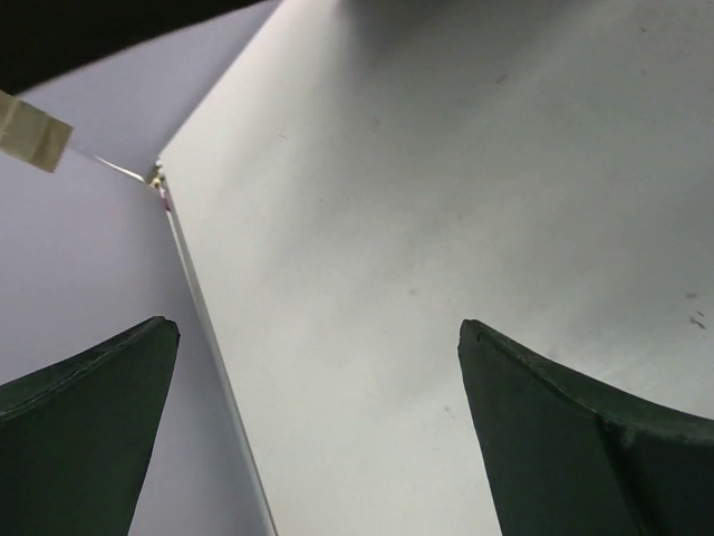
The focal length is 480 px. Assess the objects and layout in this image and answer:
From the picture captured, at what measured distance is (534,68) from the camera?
0.393 m

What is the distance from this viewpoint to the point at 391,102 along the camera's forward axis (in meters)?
0.472

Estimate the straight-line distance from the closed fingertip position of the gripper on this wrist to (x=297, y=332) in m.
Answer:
0.326

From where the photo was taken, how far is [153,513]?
40.8 cm

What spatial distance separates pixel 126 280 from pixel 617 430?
59.8 centimetres

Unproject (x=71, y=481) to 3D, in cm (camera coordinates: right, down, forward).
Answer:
(-5.4, 4.1, 8.8)

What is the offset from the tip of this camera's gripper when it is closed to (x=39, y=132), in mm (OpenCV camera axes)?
(-155, -91, 98)

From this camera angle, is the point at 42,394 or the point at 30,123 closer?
the point at 42,394

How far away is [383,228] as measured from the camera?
1.442 ft

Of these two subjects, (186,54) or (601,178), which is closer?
(601,178)

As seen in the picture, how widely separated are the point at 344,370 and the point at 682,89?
0.321 m

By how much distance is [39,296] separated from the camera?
0.464 m

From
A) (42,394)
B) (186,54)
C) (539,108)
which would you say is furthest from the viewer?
(186,54)

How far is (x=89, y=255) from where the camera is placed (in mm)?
556

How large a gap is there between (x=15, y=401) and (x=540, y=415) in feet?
0.311

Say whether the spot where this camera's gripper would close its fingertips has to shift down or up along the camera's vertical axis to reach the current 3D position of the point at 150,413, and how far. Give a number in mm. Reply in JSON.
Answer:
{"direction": "down", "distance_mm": 20}

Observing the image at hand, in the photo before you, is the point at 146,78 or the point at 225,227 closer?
the point at 225,227

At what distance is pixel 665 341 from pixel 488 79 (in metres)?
0.246

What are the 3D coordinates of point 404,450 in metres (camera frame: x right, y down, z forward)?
(0.037, 0.142, 0.375)

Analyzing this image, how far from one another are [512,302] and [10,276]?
46.5 cm

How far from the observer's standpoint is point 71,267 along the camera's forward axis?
0.522 metres

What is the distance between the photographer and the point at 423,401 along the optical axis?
1.234 ft

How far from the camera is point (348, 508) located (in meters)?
0.390

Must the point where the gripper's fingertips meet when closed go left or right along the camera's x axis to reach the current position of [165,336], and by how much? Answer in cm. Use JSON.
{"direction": "left", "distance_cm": 4.3}

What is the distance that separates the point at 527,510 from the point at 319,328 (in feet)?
1.189

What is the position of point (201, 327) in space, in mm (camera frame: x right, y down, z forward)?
(-199, 76, 605)

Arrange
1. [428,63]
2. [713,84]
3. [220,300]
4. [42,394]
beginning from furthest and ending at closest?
[220,300] > [428,63] > [713,84] > [42,394]
